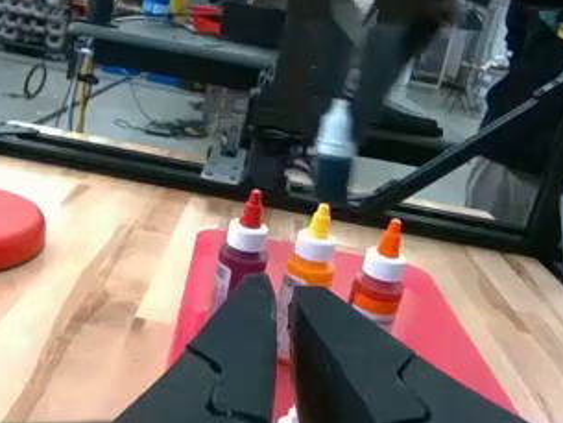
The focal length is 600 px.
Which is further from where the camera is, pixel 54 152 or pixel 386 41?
pixel 54 152

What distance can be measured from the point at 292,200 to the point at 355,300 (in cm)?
39.1

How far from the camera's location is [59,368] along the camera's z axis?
403 mm

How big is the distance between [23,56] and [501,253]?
4.507 meters

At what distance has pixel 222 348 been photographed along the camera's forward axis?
0.075m

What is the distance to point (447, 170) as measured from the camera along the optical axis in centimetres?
85.6

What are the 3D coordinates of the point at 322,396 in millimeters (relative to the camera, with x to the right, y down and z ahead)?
(5, 25, 81)

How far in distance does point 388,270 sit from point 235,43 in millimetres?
971

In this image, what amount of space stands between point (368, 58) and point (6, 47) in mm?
4684

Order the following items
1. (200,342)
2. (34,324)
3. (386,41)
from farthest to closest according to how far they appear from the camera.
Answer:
(34,324), (386,41), (200,342)

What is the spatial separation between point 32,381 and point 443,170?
0.636 meters

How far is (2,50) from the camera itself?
434.2cm

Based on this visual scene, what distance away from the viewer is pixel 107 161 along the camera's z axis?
2.688ft

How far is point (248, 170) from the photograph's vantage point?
2.719ft

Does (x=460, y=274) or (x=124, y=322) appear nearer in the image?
(x=124, y=322)

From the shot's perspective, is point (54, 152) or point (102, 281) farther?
point (54, 152)

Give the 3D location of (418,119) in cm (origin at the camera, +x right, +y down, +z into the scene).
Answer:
(27.7, -19.0, 124.9)

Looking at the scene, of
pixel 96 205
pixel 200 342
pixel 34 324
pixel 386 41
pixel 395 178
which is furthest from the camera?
pixel 395 178

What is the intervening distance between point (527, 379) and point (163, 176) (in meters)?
0.508

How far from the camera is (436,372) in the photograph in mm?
70

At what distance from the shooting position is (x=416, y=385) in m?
0.068

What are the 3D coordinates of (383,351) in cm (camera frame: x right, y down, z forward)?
(1.3, 1.8, 7.7)

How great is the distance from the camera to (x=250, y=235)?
43.0 centimetres
